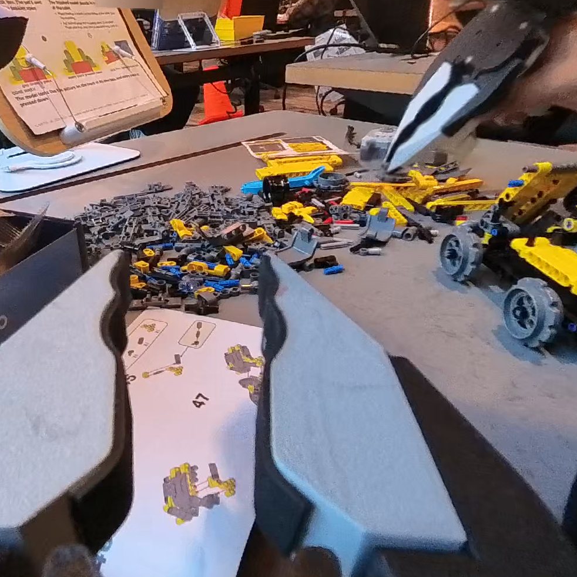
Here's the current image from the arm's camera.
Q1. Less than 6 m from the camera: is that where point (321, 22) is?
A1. Yes

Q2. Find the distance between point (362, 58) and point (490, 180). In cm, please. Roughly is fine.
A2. 55 cm or so.

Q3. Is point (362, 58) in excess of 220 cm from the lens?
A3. No

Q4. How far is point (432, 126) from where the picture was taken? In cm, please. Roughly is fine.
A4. Somewhere near 47 cm.

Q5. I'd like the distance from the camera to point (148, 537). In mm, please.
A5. 167 mm or so.

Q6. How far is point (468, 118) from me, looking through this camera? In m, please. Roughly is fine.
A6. 0.45 m from the camera.

